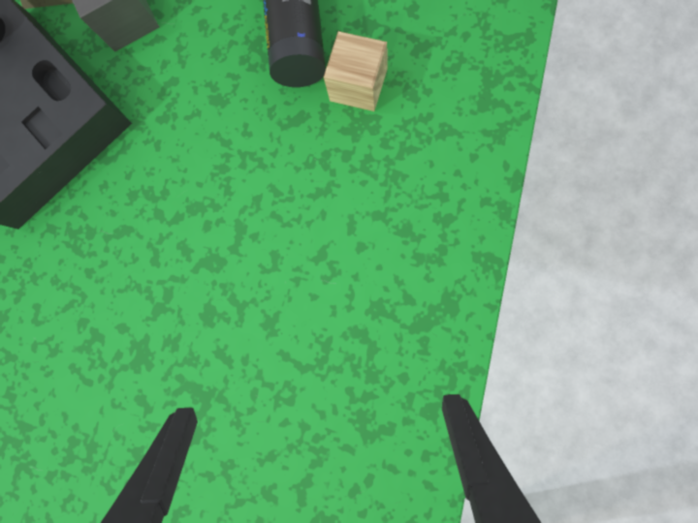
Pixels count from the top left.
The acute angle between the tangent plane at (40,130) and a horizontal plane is 1°.
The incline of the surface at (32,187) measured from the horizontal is 90°.
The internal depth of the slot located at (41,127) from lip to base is 0.4 centimeters.
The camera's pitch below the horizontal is 81°.
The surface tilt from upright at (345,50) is 90°.
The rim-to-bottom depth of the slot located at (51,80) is 1.2 centimeters.
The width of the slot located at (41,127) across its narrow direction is 1.9 centimeters.
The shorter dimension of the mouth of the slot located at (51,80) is 2.0 centimeters.
